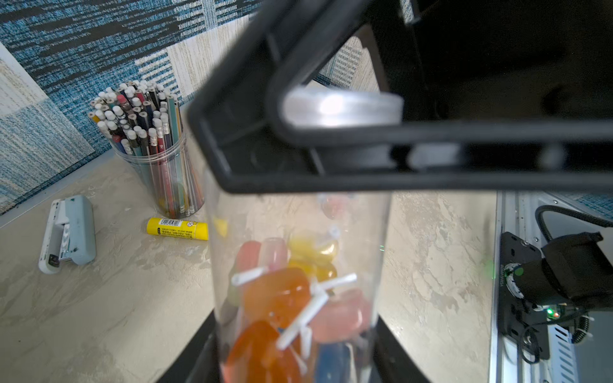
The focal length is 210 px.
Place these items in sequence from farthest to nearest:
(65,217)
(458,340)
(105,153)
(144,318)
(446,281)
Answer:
(105,153), (446,281), (458,340), (65,217), (144,318)

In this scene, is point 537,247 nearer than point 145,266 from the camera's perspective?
No

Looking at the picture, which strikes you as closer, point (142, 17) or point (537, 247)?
point (142, 17)

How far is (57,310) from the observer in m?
0.272

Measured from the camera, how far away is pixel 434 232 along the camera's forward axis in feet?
1.374

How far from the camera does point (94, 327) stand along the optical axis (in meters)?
0.268

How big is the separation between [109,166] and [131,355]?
29.4cm

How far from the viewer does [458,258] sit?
1.306 feet

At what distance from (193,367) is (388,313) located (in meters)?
0.347

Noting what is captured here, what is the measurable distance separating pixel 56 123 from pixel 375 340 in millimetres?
517

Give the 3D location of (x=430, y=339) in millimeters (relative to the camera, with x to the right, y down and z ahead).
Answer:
(200, 215, 320)

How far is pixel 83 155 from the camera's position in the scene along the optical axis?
0.397 metres

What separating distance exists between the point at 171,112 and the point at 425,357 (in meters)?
0.449

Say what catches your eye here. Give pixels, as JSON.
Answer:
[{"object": "round white lid", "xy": [342, 105]}, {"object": "clear plastic jar", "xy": [298, 264]}]

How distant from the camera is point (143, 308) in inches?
11.26

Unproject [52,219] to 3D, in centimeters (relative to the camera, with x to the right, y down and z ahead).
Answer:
(-33.8, 4.4, 29.7)

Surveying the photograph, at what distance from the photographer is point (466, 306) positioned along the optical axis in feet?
1.159

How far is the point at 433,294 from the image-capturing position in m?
0.356
